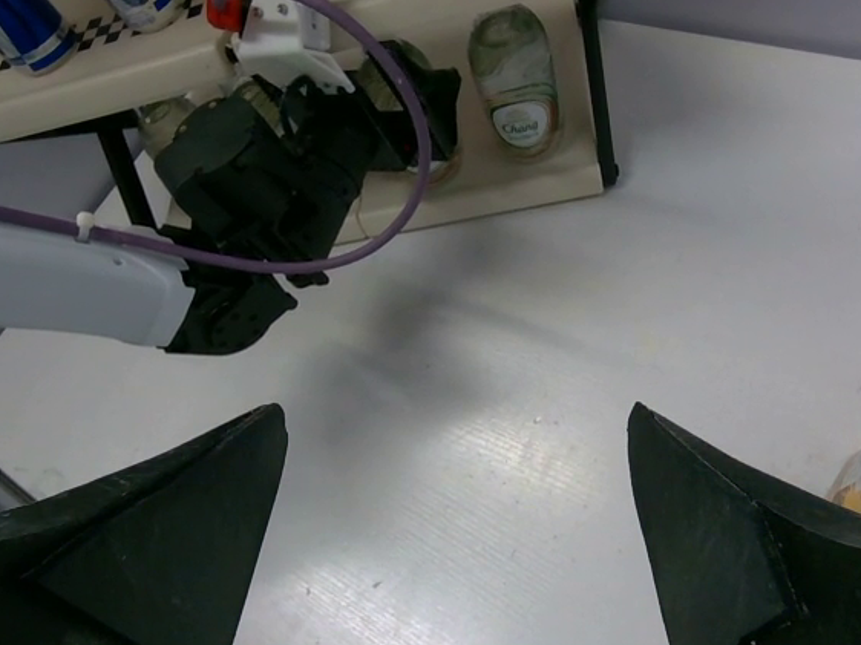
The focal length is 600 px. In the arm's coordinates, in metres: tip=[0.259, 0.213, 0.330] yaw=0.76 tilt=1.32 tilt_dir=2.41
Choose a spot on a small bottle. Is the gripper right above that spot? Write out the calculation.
Small bottle: pixel (512, 65)
Where the gripper would land: (594, 552)
Error right in the image ≈ -0.021 m
Error up in the image ≈ 0.339 m
Image right, in the arm's axes = (cos(yaw), sin(yaw)) = (cos(0.76), sin(0.76)) = (0.725, 0.689)
Image up, in the arm's axes = (-sin(yaw), cos(yaw)) = (-0.689, 0.725)
Move = error right · image right + error up · image up = -0.021 · (0.725, 0.689) + 0.339 · (-0.689, 0.725) = (-0.249, 0.231) m
Target = tip + move = (0.259, 0.213) + (-0.249, 0.231) = (0.010, 0.444) m
Distance to move = √((-0.249)² + 0.231²) = 0.340 m
Lined up (within 0.02 m)? 0.340 ≥ 0.02, so no
